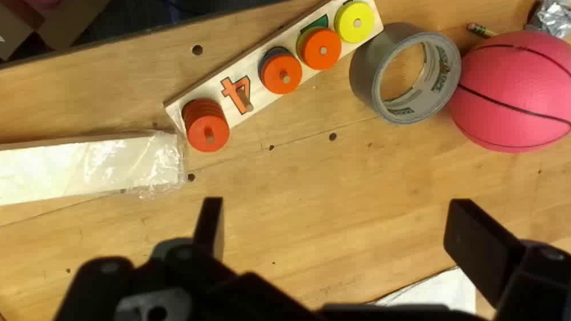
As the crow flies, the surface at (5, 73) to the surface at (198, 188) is 8.1 inches.
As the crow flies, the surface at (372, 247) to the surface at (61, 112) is 16.1 inches.
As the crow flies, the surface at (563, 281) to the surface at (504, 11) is 16.6 inches.
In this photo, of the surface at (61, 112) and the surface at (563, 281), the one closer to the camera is the surface at (563, 281).
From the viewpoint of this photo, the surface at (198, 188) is 17.3 inches away.
